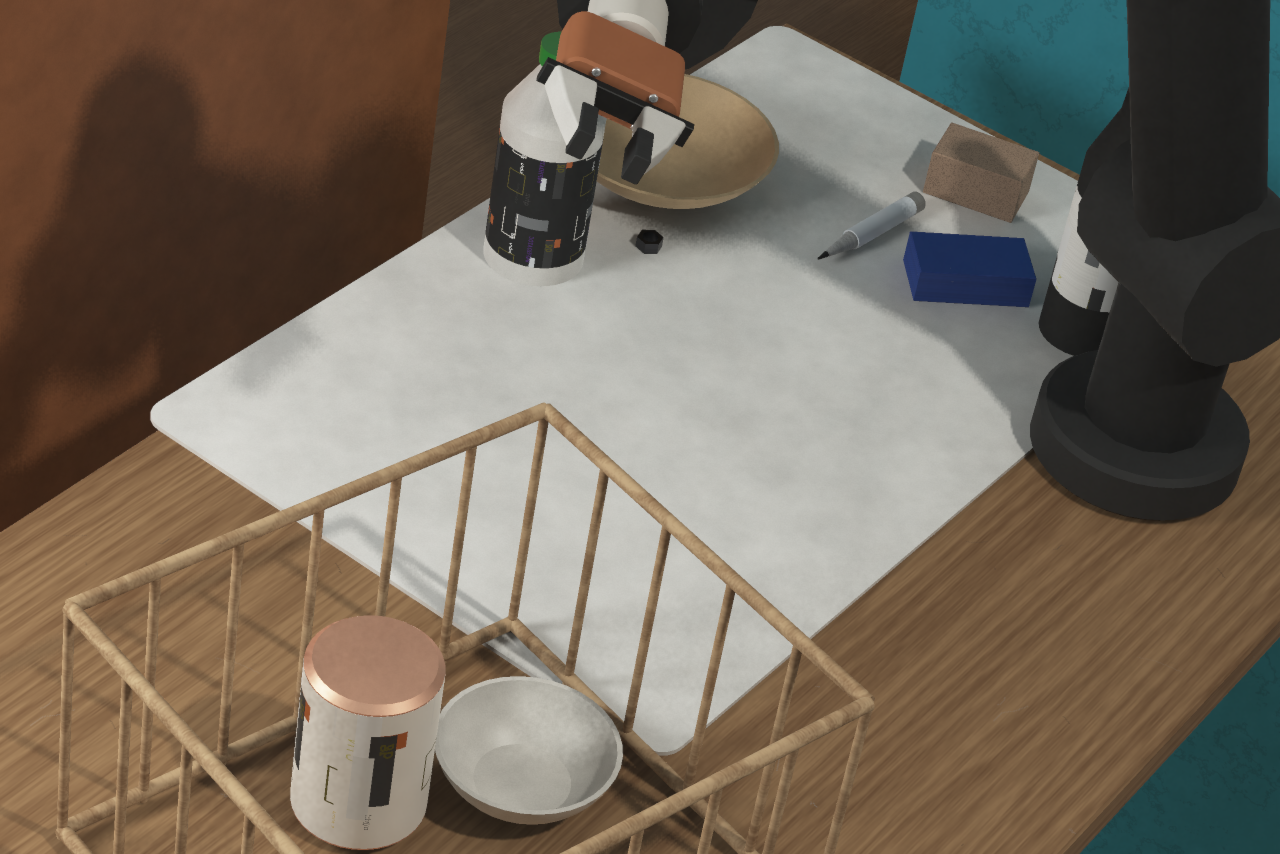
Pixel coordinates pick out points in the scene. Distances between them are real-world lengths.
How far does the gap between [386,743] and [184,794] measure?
141 mm

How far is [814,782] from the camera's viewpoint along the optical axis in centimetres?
177.2

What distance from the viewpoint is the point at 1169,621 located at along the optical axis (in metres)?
1.919

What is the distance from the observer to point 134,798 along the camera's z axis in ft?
5.502

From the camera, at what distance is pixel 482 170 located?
3.701m

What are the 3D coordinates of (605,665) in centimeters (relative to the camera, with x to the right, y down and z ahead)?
(-2.0, 13.8, 181.7)

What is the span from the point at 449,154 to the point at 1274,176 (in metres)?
1.450

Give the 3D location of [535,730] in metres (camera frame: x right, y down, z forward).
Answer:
(-0.058, 0.169, 1.756)

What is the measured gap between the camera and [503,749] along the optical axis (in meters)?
1.748

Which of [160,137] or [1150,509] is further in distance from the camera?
[160,137]

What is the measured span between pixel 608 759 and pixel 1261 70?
1.770 feet

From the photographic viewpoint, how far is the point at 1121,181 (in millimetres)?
1913

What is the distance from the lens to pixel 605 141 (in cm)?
221.1

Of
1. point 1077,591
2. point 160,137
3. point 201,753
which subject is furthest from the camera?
point 160,137

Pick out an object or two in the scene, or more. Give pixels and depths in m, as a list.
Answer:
- bottle [539,188]: 2.032 m
- marker [877,224]: 2.168 m

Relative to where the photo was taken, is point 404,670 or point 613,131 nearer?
point 404,670

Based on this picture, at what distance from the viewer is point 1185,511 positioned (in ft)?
6.501

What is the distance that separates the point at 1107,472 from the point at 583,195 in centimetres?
38.3
